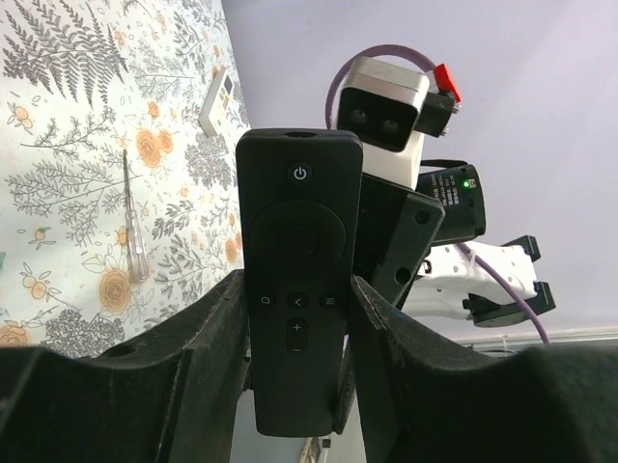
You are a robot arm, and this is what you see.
Dragging both straight at the camera, does the remote at column 299, row 176 reach it before the screwdriver at column 138, row 265?
Answer: Yes
In image pixels, stepping by dx = x of the screwdriver at column 138, row 265 minus x of the remote at column 299, row 176 moves you which way, right or left?
Answer: Left
Which image half, right or left, should the arm drop a lid in so it is on the other side from the screwdriver at column 138, row 265?
Answer: Right
